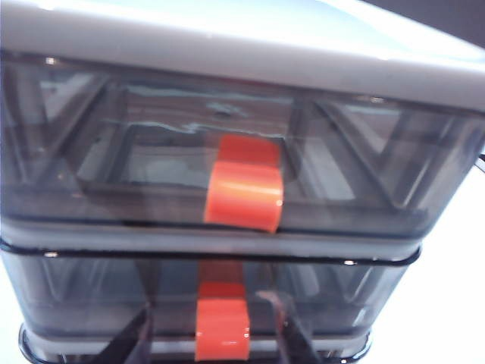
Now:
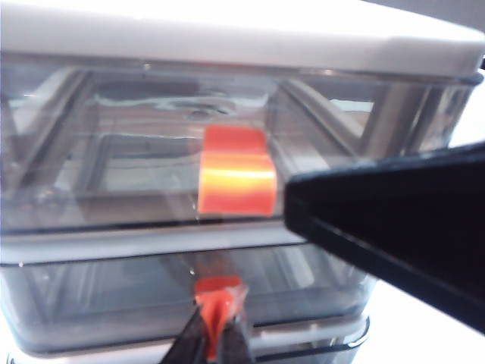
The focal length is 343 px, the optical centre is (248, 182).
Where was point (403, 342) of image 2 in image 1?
[409, 338]
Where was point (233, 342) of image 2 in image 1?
moved
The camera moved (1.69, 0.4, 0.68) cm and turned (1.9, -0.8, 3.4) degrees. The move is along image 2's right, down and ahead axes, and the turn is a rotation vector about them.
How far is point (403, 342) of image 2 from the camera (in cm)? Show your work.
Match in image 1: (409, 338)
Lens distortion: small
Corrected for the turn = (409, 338) rotated by (-1.9, 0.8, -3.4) degrees = (427, 343)
Parallax in x = 427 - 403 = 24 px
Pixels from centre = 427 - 248 = 179 px
Depth = (focal length · move right - pixels from centre · move ahead) / parallax = (343 · 1.69 - 179 · 0.68) / 24 = (579.67 - 121.72) / 24 = 457.95 / 24 = 19.1 cm
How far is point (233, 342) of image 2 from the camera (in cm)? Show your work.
Match in image 1: it moved, so can't triangulate
Depth by eye ≈ 8.1 cm
